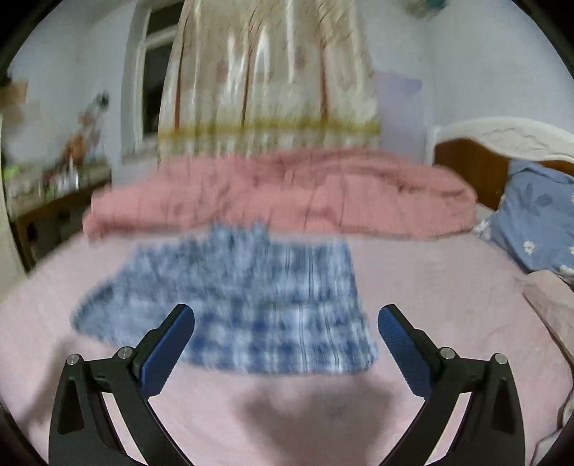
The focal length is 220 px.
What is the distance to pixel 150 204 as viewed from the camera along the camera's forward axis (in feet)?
2.196

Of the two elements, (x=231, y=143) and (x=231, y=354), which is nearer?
(x=231, y=354)

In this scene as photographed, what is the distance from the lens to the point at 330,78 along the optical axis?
39.49 inches

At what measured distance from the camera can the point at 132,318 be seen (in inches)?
13.38

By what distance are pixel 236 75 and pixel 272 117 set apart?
0.402 metres

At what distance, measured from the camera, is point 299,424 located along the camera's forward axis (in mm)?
196

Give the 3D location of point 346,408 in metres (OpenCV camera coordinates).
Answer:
(0.076, 0.210, 0.211)

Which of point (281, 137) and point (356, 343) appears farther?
point (281, 137)

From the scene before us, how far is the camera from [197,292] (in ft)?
1.428

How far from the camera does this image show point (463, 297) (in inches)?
14.47

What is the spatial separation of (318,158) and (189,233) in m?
0.575

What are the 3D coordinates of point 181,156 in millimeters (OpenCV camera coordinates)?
(-619, -507, 1134)

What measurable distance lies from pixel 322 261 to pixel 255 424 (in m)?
0.394

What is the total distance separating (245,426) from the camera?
190 millimetres

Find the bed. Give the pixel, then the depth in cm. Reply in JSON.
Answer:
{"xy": [448, 286], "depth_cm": 40.9}

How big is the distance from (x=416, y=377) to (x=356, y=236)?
24.49 inches

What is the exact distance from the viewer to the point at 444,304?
1.179ft

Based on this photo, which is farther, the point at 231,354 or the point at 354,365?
the point at 231,354
